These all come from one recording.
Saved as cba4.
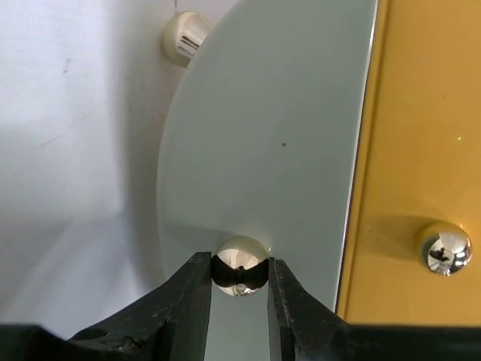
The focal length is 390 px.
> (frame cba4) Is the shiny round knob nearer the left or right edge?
right
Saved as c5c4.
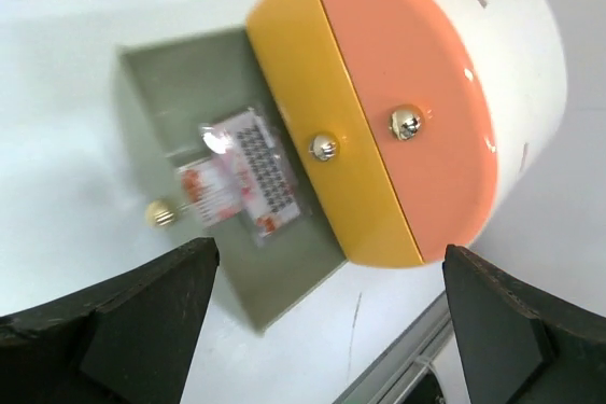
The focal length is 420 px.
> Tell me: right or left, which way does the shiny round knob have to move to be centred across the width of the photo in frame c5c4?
left
